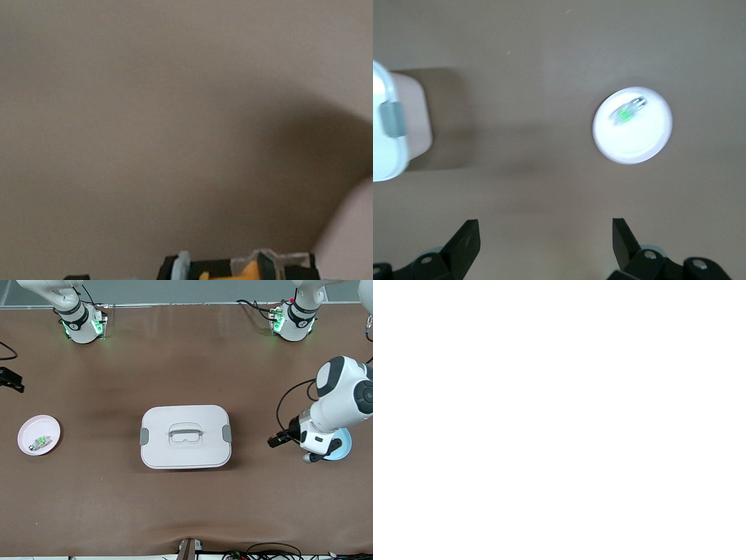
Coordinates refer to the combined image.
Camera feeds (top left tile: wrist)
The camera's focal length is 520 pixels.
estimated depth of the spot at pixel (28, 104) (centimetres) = 36.4
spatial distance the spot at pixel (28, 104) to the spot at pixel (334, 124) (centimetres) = 22.3
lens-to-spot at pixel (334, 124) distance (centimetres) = 38.8
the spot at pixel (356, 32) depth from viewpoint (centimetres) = 36.8
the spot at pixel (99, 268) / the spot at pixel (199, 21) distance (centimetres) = 20.1
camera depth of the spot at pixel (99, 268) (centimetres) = 40.6
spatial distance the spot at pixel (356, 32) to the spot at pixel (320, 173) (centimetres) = 11.2
